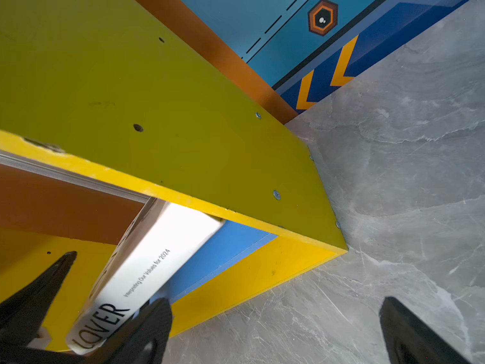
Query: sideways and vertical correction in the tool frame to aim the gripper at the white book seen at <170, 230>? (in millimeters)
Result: left: 85 mm, down: 25 mm
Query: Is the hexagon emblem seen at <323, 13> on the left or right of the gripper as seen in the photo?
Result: right
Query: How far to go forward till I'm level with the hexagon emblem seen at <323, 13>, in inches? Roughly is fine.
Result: about 13 in
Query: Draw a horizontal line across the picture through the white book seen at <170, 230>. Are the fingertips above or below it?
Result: below
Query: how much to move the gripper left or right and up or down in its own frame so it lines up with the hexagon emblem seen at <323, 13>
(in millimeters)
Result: right: 76 mm, up: 157 mm
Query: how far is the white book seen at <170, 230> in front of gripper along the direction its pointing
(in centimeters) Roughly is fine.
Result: about 8 cm
